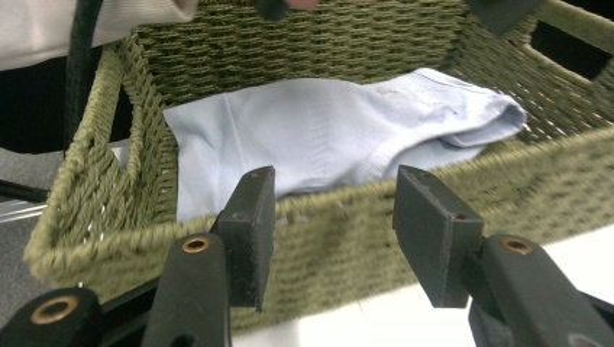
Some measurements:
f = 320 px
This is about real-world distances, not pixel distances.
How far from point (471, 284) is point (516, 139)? Around 323 mm.
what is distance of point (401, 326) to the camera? Approximately 204 mm.
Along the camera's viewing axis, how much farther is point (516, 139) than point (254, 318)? It's 140 mm deeper.
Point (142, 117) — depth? The depth is 264 mm.
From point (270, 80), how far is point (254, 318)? The distance is about 258 mm.
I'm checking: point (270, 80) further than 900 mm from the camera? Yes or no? no
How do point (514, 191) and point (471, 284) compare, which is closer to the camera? I'd say point (471, 284).
